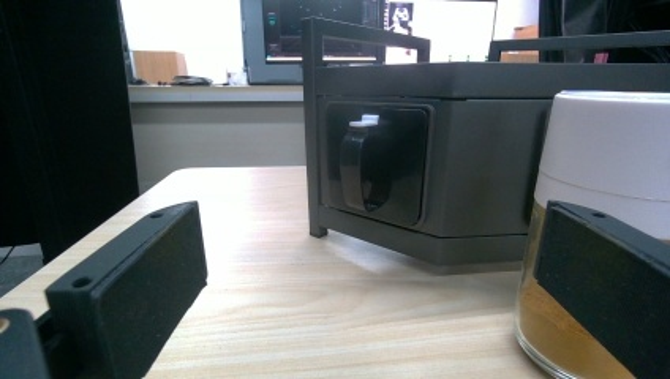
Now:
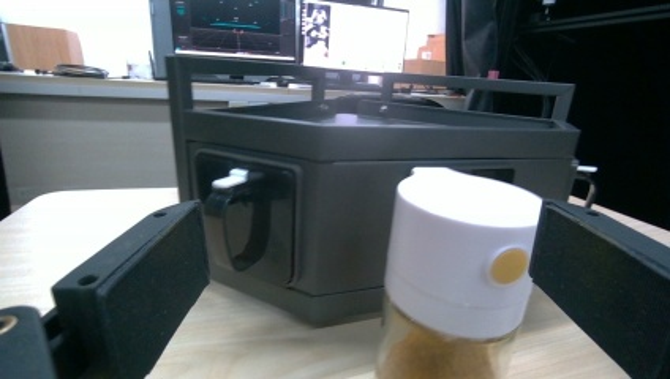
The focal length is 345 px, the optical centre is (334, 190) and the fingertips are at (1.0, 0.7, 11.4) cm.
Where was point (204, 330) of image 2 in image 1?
[332, 269]
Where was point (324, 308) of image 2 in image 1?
[449, 252]
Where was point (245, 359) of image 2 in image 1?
[374, 293]
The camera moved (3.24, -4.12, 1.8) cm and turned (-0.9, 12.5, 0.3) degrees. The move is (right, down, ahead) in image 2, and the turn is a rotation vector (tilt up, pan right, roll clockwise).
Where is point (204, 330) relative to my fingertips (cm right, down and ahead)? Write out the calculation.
Same point in image 1: (332, 269)
Lens distortion: small
Corrected for the turn = (332, 269) rotated by (0.9, -12.5, -0.3) degrees = (256, 265)
Disparity in y = 265 - 330 = -65 px
Pixels from centre = 265 - 190 = 75 px
Depth = (focal length * move down - pixels from centre * move ahead) / disparity = (345 * (-4.12) - 75 * 1.8) / (-65) = (-1421.4 - 135) / (-65) = -1556.4 / (-65) = 23.9 cm
Right of the camera ~ -9.1 cm
Down from the camera ~ 9.9 cm
Offset = (right, down, depth) - fingertips = (-9.1, 9.9, 23.9) - (1.0, 0.7, 11.4) = (-10.1, 9.2, 12.5) cm
Is that point where the fingertips would close? no
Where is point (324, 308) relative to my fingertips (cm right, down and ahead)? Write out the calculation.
Same point in image 1: (449, 252)
Lens distortion: small
Corrected for the turn = (449, 252) rotated by (0.9, -12.5, -0.3) degrees = (370, 243)
Disparity in y = 243 - 308 = -65 px
Pixels from centre = 243 - 190 = 53 px
Depth = (focal length * move down - pixels from centre * move ahead) / disparity = (345 * (-4.12) - 53 * 1.8) / (-65) = (-1421.4 - 95.4) / (-65) = -1516.8 / (-65) = 23.3 cm
Right of the camera = (x - centre x) * depth / focal length = (324 - 334) * 23.3 / 345 = -0.7 cm
Down from the camera = (y - centre y) * depth / focal length = (308 - 190) * 23.3 / 345 = 8.0 cm
Offset = (right, down, depth) - fingertips = (-0.7, 8.0, 23.3) - (1.0, 0.7, 11.4) = (-1.7, 7.3, 11.9) cm
Is that point where the fingertips would close? no
